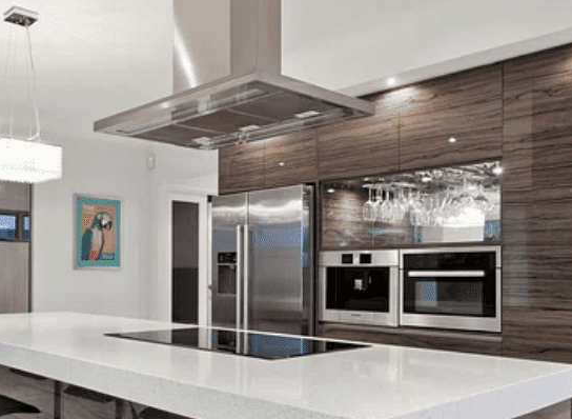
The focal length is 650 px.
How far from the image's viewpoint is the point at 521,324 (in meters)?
3.28

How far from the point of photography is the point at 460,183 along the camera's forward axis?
3713 millimetres

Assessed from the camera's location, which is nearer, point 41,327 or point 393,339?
point 41,327

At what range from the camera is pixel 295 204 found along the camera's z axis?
435 cm

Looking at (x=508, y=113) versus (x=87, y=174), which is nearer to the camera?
(x=508, y=113)

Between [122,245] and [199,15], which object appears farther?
[122,245]

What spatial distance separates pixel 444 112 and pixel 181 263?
446 cm

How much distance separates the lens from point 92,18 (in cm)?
368

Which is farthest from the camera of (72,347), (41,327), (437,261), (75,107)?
(75,107)

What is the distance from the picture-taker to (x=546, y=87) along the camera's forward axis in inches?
130

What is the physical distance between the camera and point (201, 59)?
8.24 ft

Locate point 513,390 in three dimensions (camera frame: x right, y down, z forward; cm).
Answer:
(53, 42, 146)

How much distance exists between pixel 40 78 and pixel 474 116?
3043 mm

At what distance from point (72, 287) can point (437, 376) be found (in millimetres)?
5217

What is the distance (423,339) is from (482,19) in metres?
1.74

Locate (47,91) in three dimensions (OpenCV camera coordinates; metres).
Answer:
(-1.82, -0.89, 5.08)

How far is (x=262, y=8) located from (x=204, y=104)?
0.43m

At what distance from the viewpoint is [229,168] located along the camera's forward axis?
501cm

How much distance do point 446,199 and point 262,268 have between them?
142 cm

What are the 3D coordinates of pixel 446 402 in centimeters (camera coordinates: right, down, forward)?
(32, 39, 126)

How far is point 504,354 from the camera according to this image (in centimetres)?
331

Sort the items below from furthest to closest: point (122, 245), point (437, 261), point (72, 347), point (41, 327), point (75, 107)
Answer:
point (122, 245)
point (75, 107)
point (437, 261)
point (41, 327)
point (72, 347)

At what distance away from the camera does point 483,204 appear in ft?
11.7
